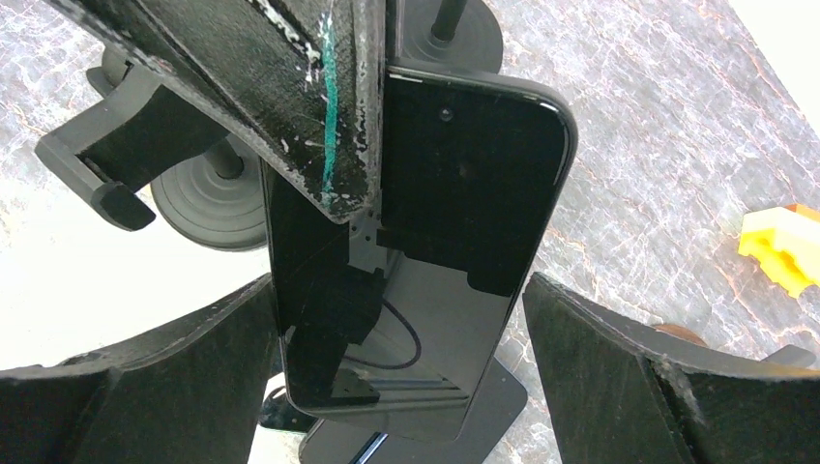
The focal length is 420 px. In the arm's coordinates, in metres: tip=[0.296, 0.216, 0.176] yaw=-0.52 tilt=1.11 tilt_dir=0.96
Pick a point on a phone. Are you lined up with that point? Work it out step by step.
Phone: at (474, 193)
Where the gripper would land, going straight down: (403, 280)
Error right in the image ~ 0.008 m
Error up in the image ~ 0.015 m
Image right, in the arm's axes = (cos(yaw), sin(yaw)) = (cos(-0.52), sin(-0.52)) = (0.868, -0.497)
Image up, in the arm's axes = (-sin(yaw), cos(yaw)) = (0.497, 0.868)
Move = error right * image right + error up * image up = 0.008 * (0.868, -0.497) + 0.015 * (0.497, 0.868) = (0.014, 0.009) m
New position = tip + move = (0.296, 0.216) + (0.014, 0.009) = (0.310, 0.225) m
Distance to move = sqrt(0.014**2 + 0.009**2) = 0.017 m
Lined up (within 0.02 m)? 0.017 < 0.02, so yes
